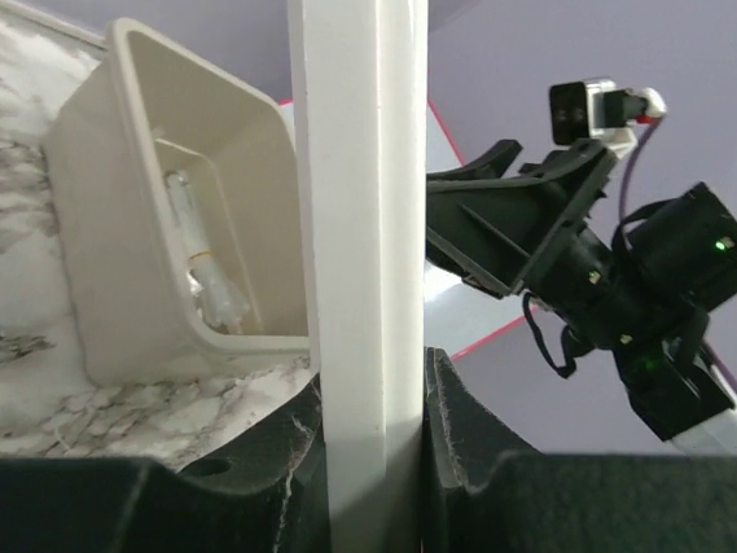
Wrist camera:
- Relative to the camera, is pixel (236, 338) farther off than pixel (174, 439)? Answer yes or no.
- No
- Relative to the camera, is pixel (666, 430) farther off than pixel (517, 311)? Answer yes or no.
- No
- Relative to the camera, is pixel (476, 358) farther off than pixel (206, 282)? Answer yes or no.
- Yes
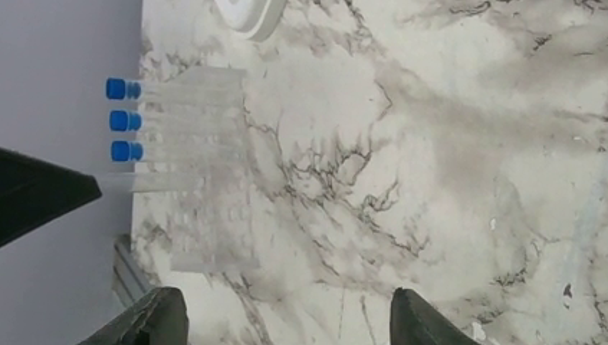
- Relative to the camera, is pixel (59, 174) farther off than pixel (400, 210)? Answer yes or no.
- Yes
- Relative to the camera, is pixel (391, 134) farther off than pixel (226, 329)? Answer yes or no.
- No
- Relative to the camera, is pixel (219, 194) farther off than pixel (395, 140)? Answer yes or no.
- Yes
